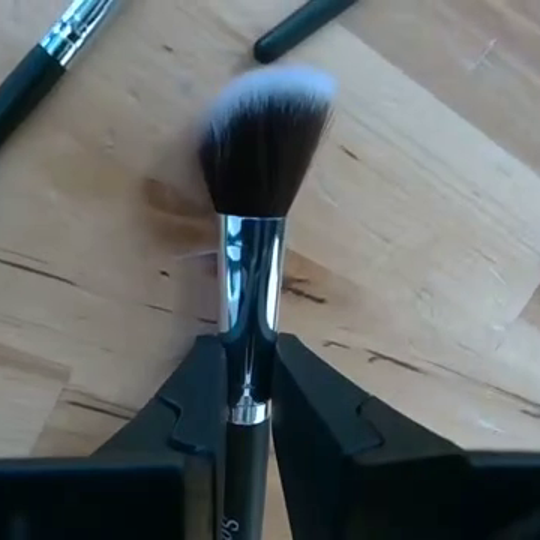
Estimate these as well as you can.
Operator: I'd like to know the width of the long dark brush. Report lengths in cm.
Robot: 2.2
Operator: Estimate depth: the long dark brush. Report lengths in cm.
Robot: 9.3
